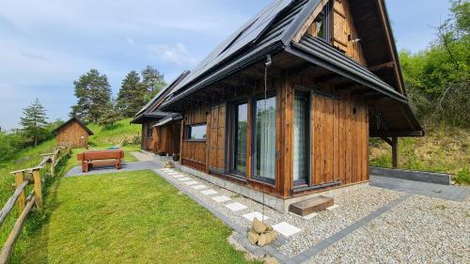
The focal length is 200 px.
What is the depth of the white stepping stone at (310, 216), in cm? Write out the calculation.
Endpoints: (302, 218), (318, 213)
True span ≈ 32.7 cm
Apparent span = √((318 − 302)² + (218 − 213)²) = 17 px
Distance = focal length × true span / apparent span = 200 × 32.7 / 17 = 384.7 cm
